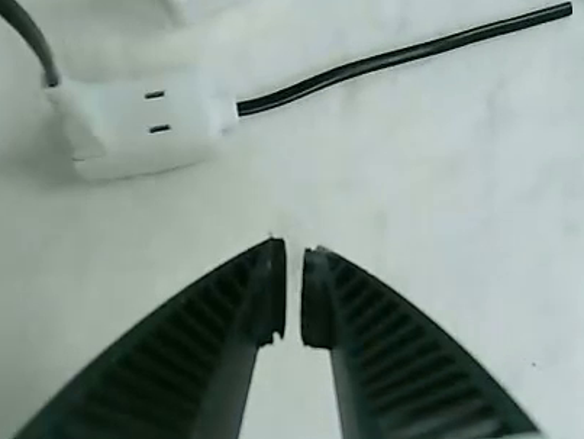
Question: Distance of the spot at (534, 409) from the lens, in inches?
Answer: 8.5

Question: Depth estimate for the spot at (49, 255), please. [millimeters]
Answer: 230

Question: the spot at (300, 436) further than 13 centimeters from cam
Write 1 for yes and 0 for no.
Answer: 1

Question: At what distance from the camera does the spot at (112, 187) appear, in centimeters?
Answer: 23.4

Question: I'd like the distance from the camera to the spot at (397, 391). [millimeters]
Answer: 95

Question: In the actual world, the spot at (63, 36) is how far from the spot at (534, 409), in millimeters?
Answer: 212

